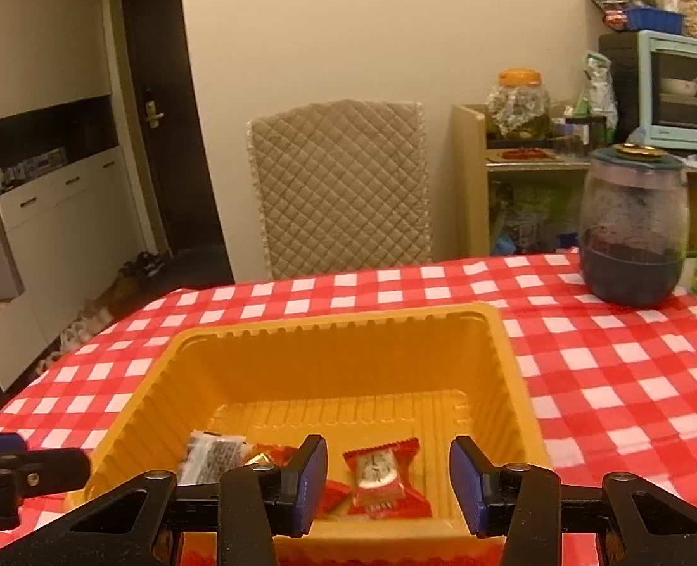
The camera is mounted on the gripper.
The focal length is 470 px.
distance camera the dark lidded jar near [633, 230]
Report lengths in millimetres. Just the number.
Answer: 422
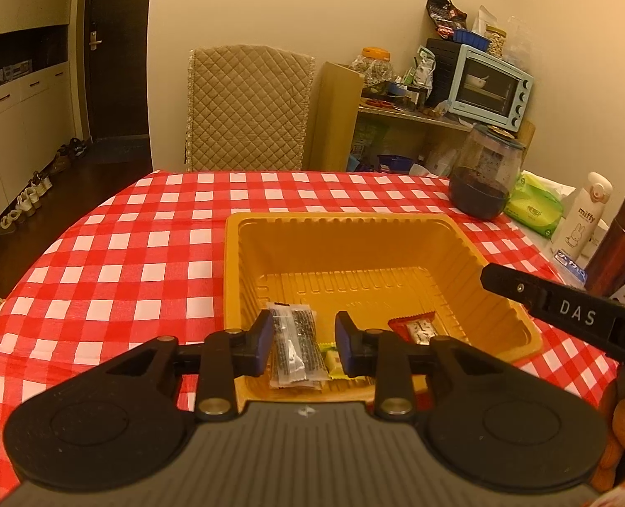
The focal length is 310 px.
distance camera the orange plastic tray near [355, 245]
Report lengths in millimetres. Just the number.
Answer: 360
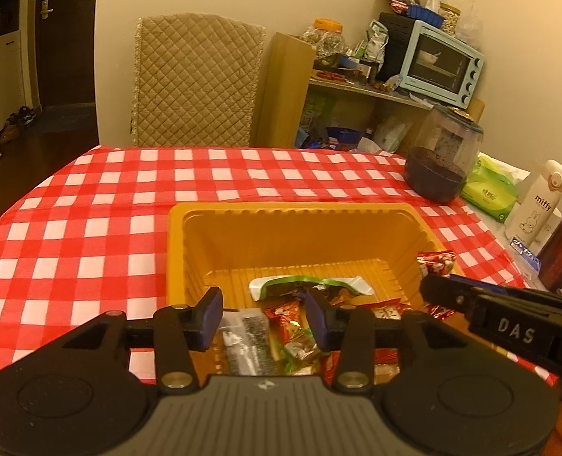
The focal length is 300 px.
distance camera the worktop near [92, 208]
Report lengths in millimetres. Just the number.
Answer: 324
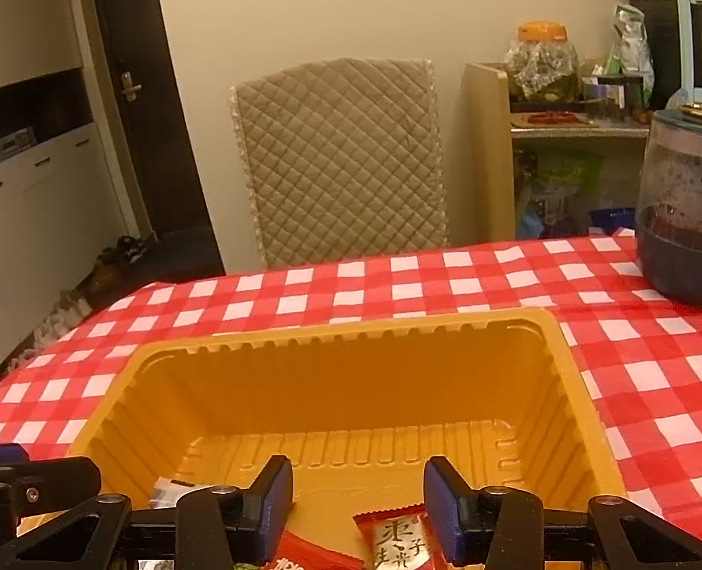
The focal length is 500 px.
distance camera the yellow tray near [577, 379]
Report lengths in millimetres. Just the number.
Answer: 236
